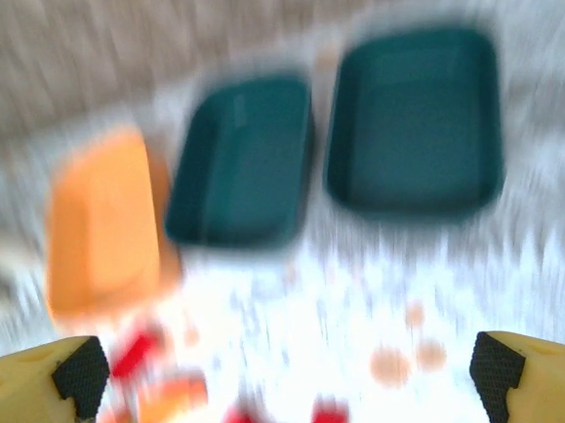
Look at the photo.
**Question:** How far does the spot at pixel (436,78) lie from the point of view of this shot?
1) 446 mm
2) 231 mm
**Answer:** 1) 446 mm

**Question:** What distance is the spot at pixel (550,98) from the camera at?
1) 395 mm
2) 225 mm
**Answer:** 1) 395 mm

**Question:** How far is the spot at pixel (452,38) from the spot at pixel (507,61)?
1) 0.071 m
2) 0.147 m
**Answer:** 1) 0.071 m

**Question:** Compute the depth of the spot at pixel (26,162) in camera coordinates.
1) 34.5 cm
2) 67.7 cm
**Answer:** 2) 67.7 cm

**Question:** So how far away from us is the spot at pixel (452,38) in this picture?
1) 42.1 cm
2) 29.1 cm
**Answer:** 1) 42.1 cm

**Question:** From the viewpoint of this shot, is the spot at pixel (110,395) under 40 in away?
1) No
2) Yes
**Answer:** 2) Yes

